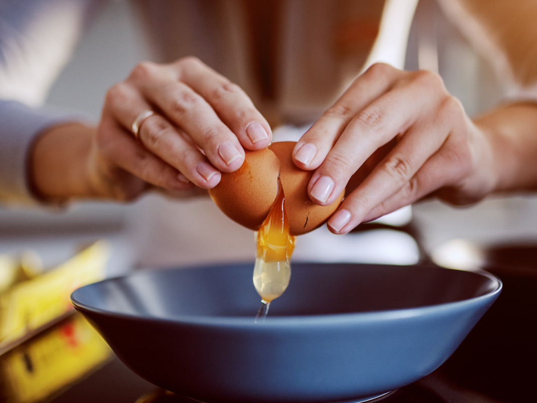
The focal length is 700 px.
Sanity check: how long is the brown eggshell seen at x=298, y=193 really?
~4.9 cm
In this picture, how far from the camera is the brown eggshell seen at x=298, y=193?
~36.6 cm
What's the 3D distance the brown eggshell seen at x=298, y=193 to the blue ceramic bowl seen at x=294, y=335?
~11.5 cm
